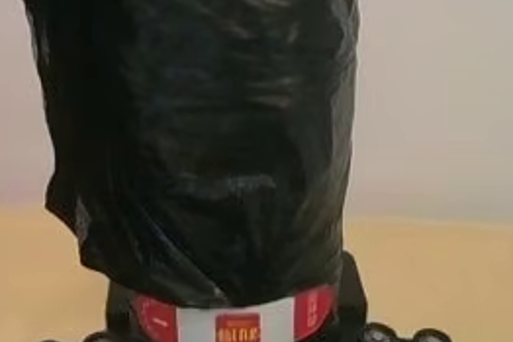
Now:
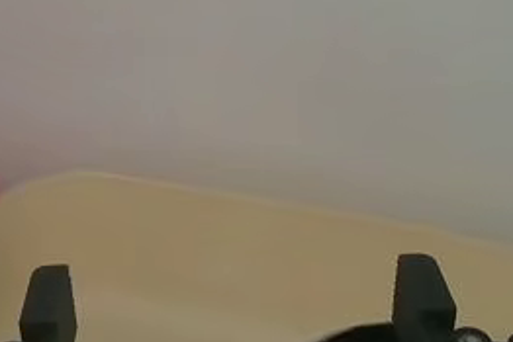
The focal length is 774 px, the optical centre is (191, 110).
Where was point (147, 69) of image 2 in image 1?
hidden
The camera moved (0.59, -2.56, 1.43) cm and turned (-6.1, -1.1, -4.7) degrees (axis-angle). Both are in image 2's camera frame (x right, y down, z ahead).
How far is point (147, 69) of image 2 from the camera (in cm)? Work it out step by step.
Match in image 1: hidden, so can't triangulate
Depth by eye ≈ 38.6 cm
